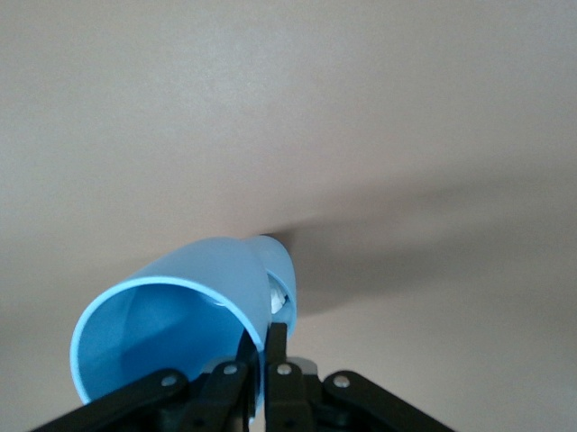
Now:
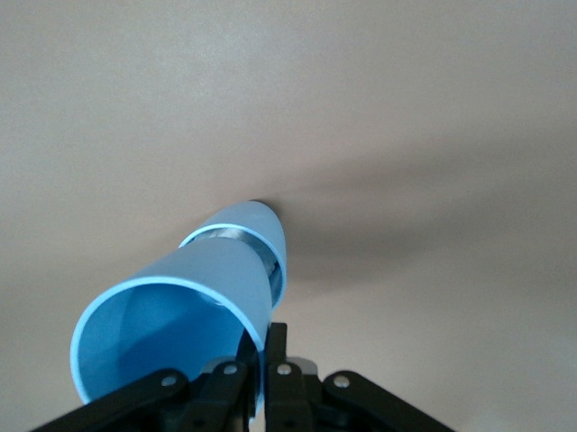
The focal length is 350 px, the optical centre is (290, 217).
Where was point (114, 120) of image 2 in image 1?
[139, 154]
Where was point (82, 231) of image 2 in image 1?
[100, 256]
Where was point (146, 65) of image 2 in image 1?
[172, 105]
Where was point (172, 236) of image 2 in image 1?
hidden
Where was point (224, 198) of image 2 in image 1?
[237, 232]
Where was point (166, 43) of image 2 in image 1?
[192, 87]
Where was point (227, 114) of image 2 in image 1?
[245, 154]
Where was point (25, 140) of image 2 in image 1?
[55, 169]
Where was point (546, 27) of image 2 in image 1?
[550, 88]
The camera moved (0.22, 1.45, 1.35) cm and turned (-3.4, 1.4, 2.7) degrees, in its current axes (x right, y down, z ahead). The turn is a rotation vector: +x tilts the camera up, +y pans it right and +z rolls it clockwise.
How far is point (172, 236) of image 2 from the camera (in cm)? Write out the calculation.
In image 1: hidden, so can't triangulate
Depth ≈ 34.5 cm
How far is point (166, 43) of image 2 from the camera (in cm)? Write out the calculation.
In image 1: (192, 87)
Lens distortion: small
With the camera's turn undone = (192, 87) rotated by (3.4, -1.4, -2.7) degrees = (174, 67)
Disparity in y = 67 − 43 = 24 px
Pixels from centre = 67 − 217 = -150 px
Depth = (focal length × move down − pixels from centre × move ahead) ÷ disparity = (350 × 1.45 − (-150) × 1.35) ÷ 24 = (507.5 − (-202.5)) ÷ 24 = 710 ÷ 24 = 29.6 cm
